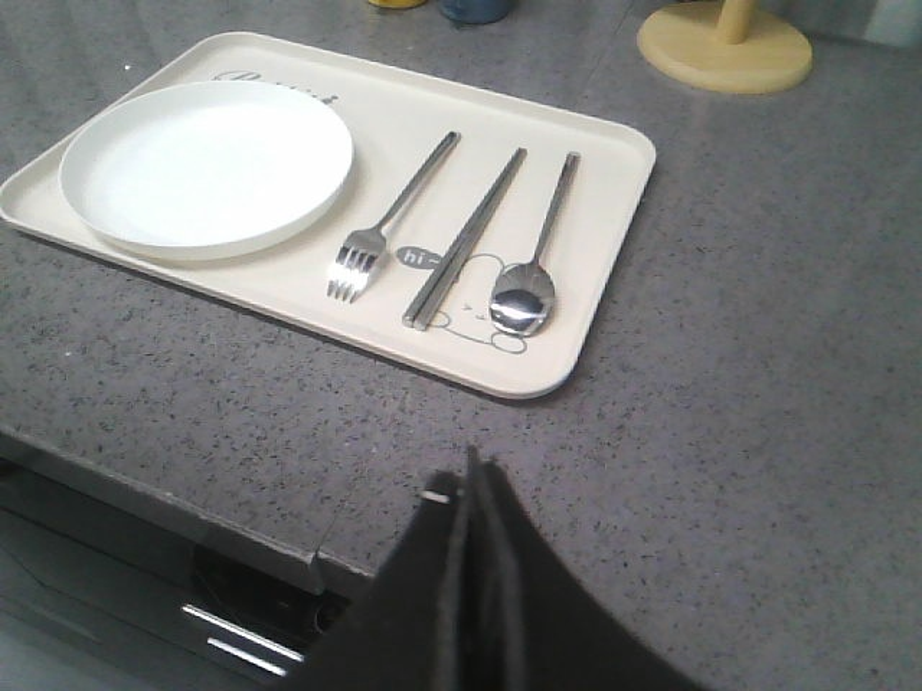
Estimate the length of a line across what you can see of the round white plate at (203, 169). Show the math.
Physical size ~ 18.2 cm
Edge pixels: (59, 180), (350, 161)
Size in the image = sqrt((350 - 59)**2 + (180 - 161)**2) = 292 px
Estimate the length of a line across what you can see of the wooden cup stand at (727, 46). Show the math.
Physical size ~ 14.6 cm
Edge pixels: (638, 46), (810, 46)
Size in the image = 810 - 638 = 172 px
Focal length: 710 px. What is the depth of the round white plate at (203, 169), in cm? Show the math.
Distance = focal length * physical size / size in the image = 710 * 18.2 / 292 = 44.3 cm
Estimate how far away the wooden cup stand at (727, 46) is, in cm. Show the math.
Distance = focal length * physical size / size in the image = 710 * 14.6 / 172 = 60.3 cm
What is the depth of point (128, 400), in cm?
36.2
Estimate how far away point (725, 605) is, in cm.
30.4
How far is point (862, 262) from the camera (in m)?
0.452
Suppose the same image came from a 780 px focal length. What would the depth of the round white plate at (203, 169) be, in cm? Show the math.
Distance = focal length * physical size / size in the image = 780 * 18.2 / 292 = 48.6 cm
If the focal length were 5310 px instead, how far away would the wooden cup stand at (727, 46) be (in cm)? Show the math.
Distance = focal length * physical size / size in the image = 5310 * 14.6 / 172 = 450.7 cm
